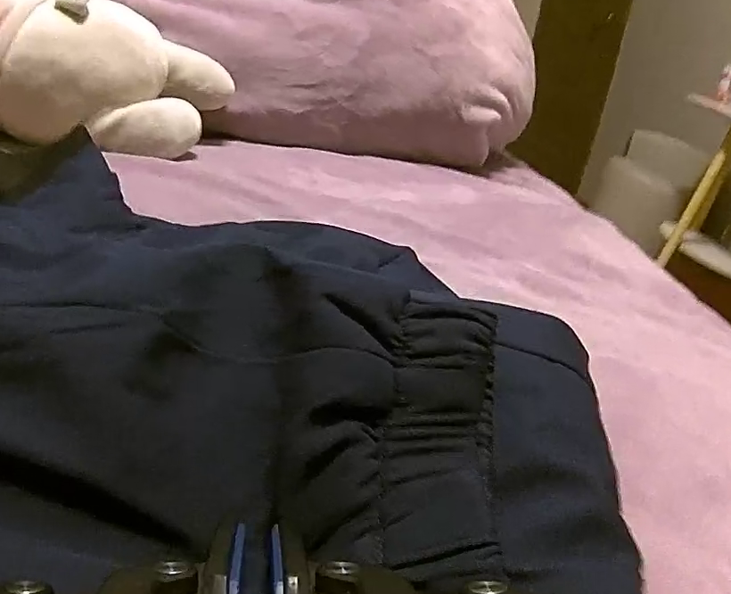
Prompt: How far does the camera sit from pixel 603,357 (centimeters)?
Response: Approx. 34.1 centimeters

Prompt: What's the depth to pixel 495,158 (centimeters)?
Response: Approx. 77.3 centimeters

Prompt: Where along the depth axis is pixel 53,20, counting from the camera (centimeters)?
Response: Approx. 45.2 centimeters

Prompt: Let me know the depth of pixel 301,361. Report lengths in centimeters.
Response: Approx. 16.8 centimeters

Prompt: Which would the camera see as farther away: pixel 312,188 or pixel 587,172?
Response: Pixel 587,172

